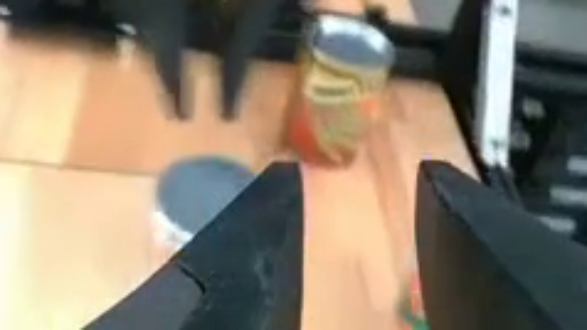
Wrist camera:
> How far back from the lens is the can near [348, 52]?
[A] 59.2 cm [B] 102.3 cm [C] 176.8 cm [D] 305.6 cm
[A] 59.2 cm
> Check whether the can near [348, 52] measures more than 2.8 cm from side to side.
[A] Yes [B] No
[A] Yes
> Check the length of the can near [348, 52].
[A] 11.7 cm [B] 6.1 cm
[A] 11.7 cm
